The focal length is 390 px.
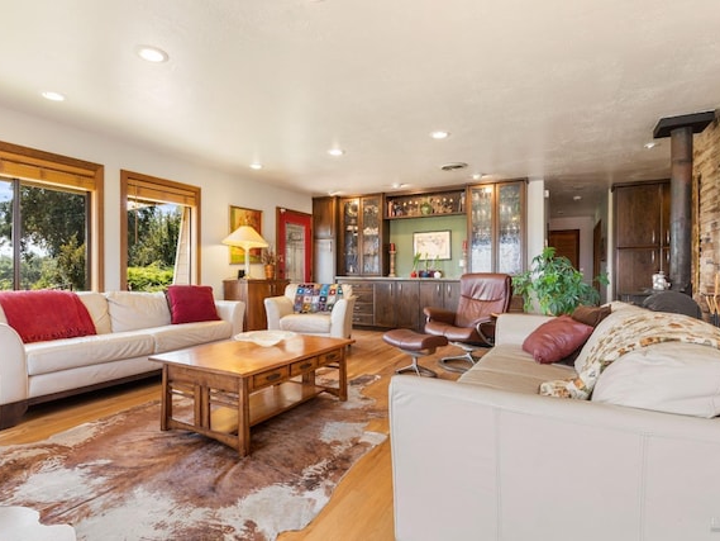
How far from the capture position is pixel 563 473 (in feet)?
3.40

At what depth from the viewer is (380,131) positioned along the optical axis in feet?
12.0

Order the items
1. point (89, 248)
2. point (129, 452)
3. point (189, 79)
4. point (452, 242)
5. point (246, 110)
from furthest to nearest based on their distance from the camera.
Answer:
point (452, 242), point (89, 248), point (246, 110), point (189, 79), point (129, 452)

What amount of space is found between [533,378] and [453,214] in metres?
4.69

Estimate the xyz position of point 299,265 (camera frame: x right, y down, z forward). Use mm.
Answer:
(-1064, -90, 6764)

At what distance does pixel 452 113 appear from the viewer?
10.7 feet

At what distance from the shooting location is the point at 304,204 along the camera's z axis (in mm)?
6891

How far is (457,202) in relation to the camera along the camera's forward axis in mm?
6374

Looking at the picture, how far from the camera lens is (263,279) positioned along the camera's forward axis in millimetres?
5440

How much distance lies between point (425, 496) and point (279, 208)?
18.2 feet

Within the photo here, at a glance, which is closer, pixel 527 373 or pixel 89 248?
pixel 527 373

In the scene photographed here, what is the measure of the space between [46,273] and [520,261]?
18.6ft

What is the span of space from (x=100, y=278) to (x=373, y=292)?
3868 mm

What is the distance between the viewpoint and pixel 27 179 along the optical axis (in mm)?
3366

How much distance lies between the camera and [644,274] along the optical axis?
20.3ft

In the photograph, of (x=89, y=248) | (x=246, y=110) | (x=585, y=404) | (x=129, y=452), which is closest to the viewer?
(x=585, y=404)

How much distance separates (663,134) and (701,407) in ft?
11.5

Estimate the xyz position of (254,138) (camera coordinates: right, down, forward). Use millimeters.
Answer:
(-1048, -1309, 3851)

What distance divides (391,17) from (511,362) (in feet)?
6.53

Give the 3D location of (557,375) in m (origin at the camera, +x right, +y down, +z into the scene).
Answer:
(1.05, 0.56, 2.11)

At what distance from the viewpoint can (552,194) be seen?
684 centimetres

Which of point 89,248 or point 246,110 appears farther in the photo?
point 89,248

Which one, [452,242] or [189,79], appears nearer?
[189,79]
